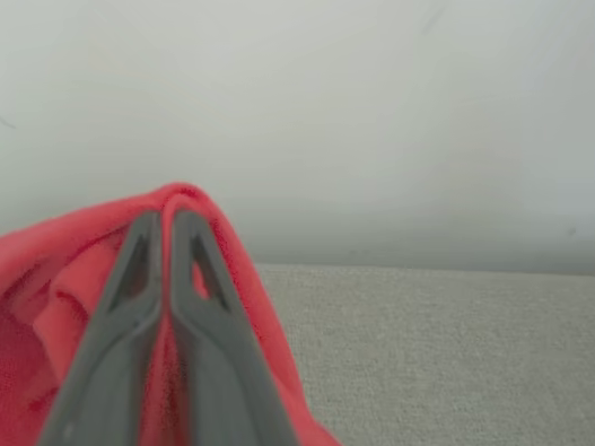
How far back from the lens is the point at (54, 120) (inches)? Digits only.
15

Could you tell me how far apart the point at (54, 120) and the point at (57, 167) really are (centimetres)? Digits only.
5

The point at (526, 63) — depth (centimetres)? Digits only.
39

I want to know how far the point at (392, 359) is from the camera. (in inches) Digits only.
13

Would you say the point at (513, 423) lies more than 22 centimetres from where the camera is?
Yep.

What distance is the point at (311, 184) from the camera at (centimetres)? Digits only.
46

